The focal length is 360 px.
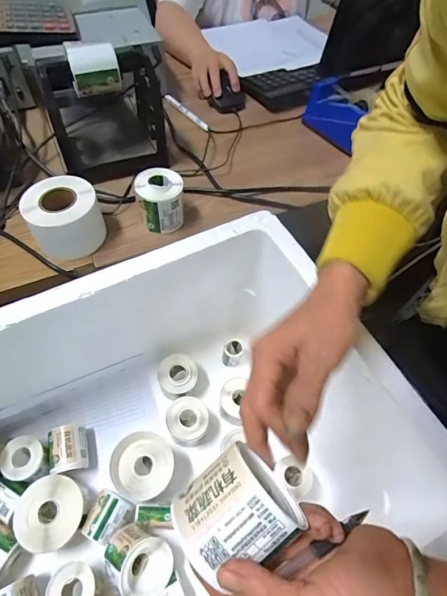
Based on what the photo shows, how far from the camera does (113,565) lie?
0.448m

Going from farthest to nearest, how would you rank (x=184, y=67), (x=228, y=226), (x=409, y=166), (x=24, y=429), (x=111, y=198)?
1. (x=184, y=67)
2. (x=24, y=429)
3. (x=111, y=198)
4. (x=228, y=226)
5. (x=409, y=166)

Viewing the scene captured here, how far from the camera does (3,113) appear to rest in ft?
1.804

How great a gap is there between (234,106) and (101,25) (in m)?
0.248

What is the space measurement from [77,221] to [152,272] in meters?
0.104

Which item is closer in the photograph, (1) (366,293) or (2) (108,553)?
(1) (366,293)

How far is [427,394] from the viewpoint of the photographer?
1.670ft

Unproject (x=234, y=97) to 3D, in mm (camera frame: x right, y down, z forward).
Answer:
(17, -347, 627)

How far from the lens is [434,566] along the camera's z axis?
211 millimetres

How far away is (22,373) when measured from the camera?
46.2 cm

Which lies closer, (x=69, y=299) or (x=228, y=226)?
(x=69, y=299)

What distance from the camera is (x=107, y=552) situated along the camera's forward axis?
1.539ft

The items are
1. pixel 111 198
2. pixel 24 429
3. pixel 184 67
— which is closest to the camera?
pixel 111 198

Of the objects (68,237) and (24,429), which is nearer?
(68,237)

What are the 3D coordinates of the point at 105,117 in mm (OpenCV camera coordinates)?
(-188, -286, 563)

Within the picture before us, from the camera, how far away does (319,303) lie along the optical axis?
0.883 ft

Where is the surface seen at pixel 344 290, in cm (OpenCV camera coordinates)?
(8.7, -0.5, 26.7)

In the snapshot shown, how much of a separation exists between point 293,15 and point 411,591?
1014mm

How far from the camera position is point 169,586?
0.462 metres

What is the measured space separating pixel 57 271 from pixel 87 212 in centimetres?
8.5

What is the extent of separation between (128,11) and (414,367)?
718 millimetres

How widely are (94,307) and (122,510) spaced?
11.65 inches

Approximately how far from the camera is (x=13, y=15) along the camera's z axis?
1.559ft
